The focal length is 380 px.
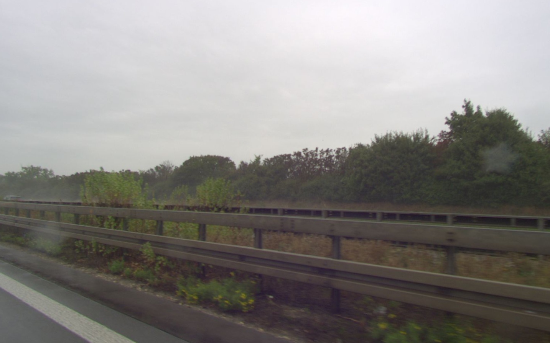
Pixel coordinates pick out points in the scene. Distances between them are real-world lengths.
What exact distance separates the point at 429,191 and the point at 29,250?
83.3 feet

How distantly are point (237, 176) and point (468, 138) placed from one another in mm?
27115

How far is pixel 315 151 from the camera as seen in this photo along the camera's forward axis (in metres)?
38.6

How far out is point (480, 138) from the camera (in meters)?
25.4

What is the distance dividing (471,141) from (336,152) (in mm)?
15033

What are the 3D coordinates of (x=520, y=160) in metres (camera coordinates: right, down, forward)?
(15.54, -0.66, 23.84)

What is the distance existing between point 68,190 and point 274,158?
178 feet

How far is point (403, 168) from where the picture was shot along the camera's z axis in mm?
28635

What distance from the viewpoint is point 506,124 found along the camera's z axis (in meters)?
25.3

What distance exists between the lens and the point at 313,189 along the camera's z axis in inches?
1409

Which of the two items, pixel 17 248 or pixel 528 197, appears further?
pixel 528 197

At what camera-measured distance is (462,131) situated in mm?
27416

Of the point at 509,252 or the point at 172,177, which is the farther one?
the point at 172,177

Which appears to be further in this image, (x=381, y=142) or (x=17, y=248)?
(x=381, y=142)

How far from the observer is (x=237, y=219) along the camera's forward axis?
1008 cm

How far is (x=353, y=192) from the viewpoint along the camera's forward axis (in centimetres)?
3233

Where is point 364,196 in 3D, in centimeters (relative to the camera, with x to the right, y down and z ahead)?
(751, 200, 3178)

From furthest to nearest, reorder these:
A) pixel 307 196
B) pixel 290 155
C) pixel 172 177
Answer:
1. pixel 172 177
2. pixel 290 155
3. pixel 307 196

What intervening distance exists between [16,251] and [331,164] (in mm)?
30939

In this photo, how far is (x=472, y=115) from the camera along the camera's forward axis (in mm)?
27881

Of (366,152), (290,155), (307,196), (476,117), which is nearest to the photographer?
(476,117)

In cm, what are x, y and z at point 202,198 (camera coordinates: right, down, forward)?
(-215, 80, 1140)

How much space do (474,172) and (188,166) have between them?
35189 mm
